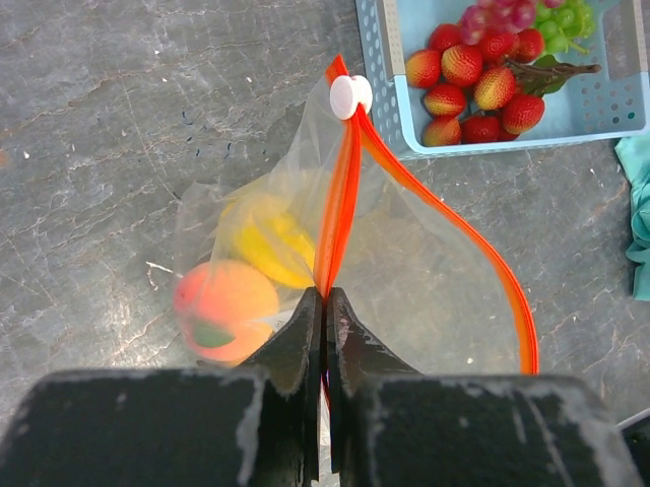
Let me know how far beyond the spot at pixel column 253, row 116 the spot at pixel column 415, row 207 sits along the viewing direction. -> The spot at pixel column 415, row 207 sits 61 millimetres further back.
Depth estimate for the spot at pixel column 436, row 159, please. -> Approximately 423 millimetres.
Calculate the distance from the spot at pixel column 253, row 116 to the spot at pixel column 587, row 114. -> That's roughly 387 millimetres.
Taking depth into account, what's the distance between the spot at pixel column 415, row 207 and the spot at pixel column 634, row 294? -> Just about 331 millimetres.
please estimate depth for the spot at pixel column 211, row 149 -> Approximately 351 millimetres.
Work out how far the spot at pixel column 634, row 294 is from the camera's viewpoint. -> 507 millimetres.
From the camera, how far is the spot at pixel column 153, row 344? -> Maybe 335 millimetres.
